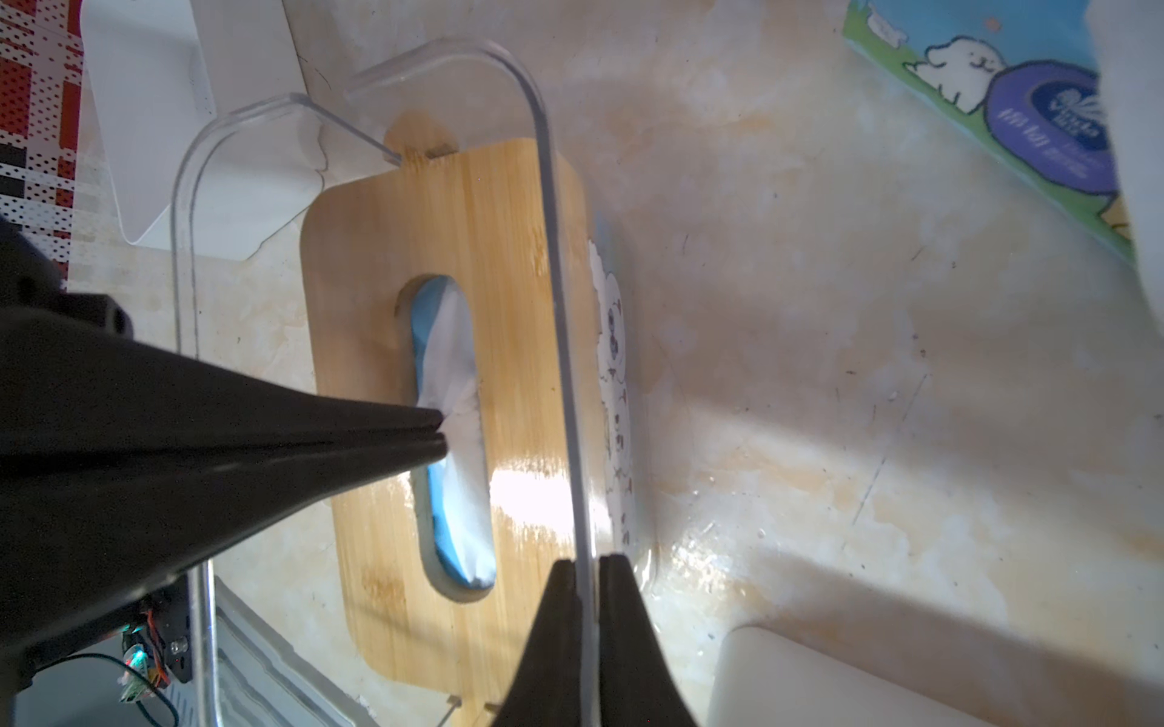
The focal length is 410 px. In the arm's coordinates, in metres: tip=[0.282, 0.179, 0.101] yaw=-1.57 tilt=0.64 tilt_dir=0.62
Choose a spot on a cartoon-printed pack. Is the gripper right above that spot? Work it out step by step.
Cartoon-printed pack: at (996, 59)
Where the gripper would land: (671, 488)
Gap right in the image ≈ 0.093 m
Gap up in the image ≈ 0.121 m
Image right, in the arm's axes = (cos(yaw), sin(yaw)) = (cos(-1.57), sin(-1.57)) = (0.001, -1.000)
Image up, in the arm's axes = (-sin(yaw), cos(yaw)) = (1.000, 0.001)
Move = gap right × image right + gap up × image up = 0.093 × (0.001, -1.000) + 0.121 × (1.000, 0.001) = (0.121, -0.093) m
Target = tip + move = (0.282, 0.179) + (0.121, -0.093) = (0.403, 0.086) m
Distance to move = √(0.121² + (-0.093)²) = 0.153 m
Lined up (within 0.02 m)? 0.153 ≥ 0.02, so no
